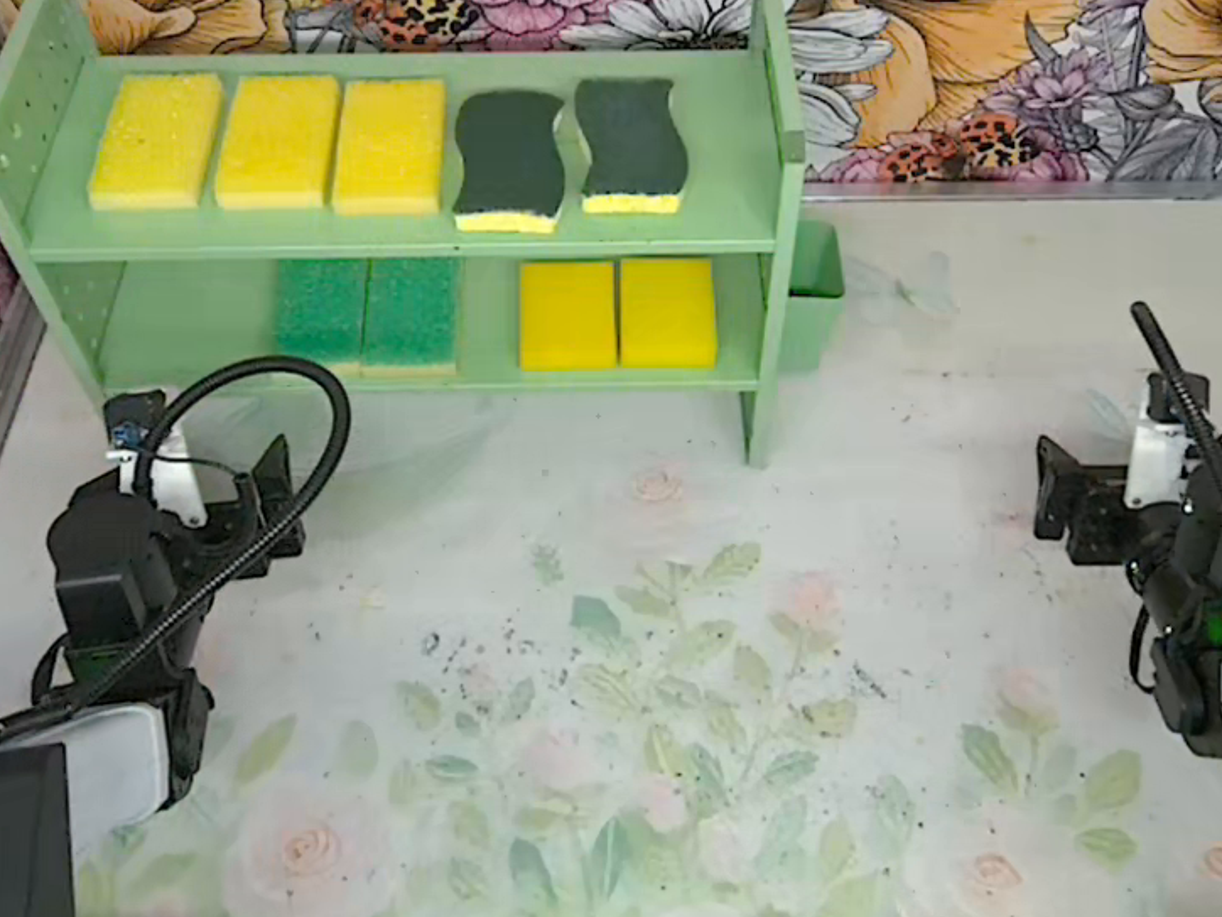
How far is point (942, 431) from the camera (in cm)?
110.5
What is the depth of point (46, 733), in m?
0.571
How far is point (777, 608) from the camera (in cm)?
96.7
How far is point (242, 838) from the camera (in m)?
0.855
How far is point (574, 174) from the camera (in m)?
0.848
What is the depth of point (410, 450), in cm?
105.7
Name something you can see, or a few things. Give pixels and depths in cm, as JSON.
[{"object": "small yellow sponge", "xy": [566, 306], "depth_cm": 96.0}, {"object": "dark green scrub sponge", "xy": [637, 168], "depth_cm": 84.6}, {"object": "yellow sponge on shelf", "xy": [667, 306], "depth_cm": 96.2}]
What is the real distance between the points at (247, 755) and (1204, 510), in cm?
64.3
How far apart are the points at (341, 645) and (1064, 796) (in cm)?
52.1
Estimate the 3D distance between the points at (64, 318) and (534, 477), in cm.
37.6
